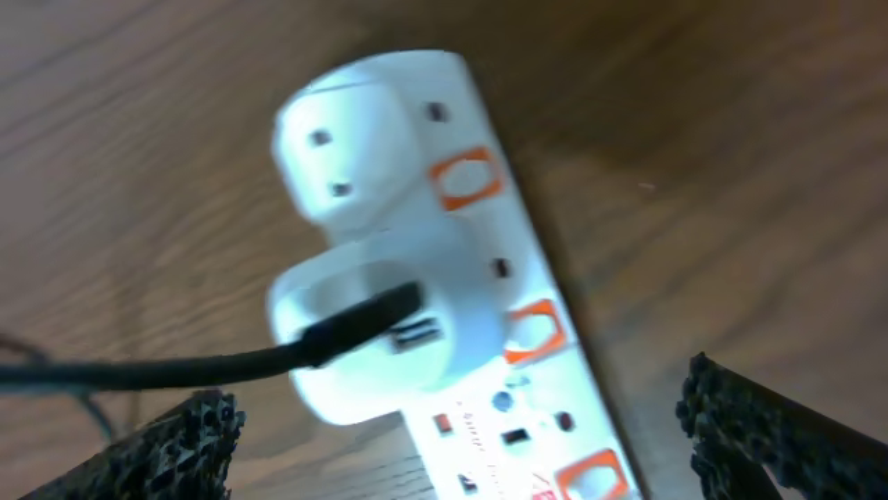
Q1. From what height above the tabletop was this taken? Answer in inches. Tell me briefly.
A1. It's 6.9 in up.

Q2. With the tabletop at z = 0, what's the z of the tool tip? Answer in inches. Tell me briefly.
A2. The tips are 3.4 in up.

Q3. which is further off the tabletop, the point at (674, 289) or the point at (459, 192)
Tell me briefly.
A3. The point at (459, 192) is higher.

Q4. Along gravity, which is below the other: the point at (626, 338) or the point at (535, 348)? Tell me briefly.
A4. The point at (626, 338) is lower.

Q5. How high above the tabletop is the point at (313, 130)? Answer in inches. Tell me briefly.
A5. Its height is 1.2 in.

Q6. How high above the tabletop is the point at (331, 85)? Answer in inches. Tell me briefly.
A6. It's 1.2 in up.

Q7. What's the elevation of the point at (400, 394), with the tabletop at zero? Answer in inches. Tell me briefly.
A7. It's 2.3 in up.

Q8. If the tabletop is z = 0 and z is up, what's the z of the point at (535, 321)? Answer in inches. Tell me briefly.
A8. It's 1.0 in up.

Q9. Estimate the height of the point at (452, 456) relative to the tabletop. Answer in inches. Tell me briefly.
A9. It's 1.0 in up.

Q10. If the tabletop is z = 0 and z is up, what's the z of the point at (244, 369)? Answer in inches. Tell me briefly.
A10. It's 4.3 in up.

